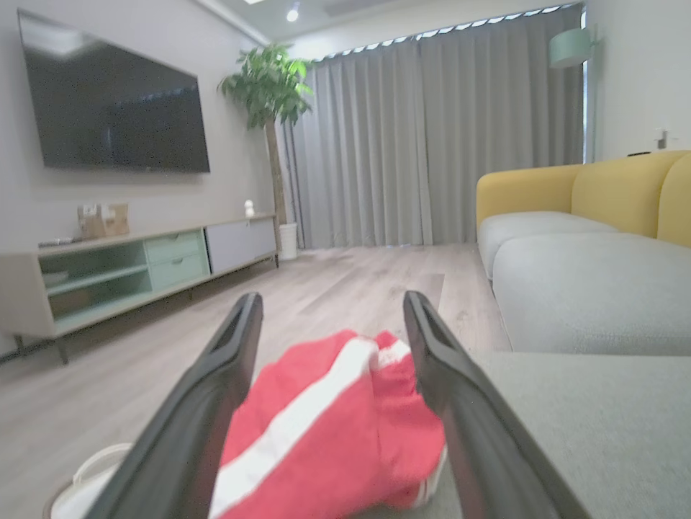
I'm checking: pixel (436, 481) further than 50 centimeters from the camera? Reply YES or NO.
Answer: NO
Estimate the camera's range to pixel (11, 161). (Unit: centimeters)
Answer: 154 centimeters
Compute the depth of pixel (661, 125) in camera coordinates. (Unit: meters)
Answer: 1.98 meters
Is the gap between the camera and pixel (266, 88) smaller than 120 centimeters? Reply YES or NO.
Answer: NO
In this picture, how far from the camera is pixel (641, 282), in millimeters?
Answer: 766 millimeters
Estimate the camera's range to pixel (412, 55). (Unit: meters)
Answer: 3.54 meters
